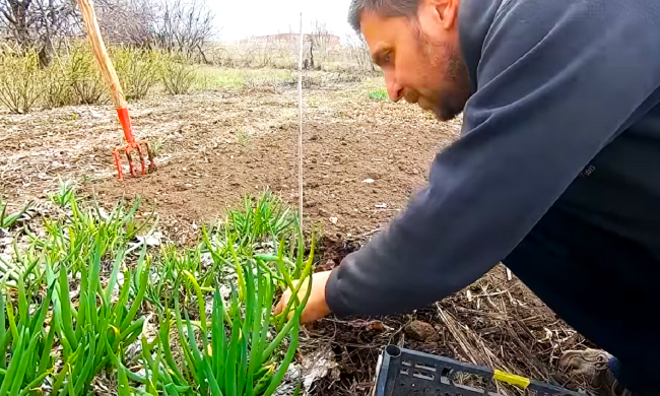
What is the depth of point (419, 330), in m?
1.604
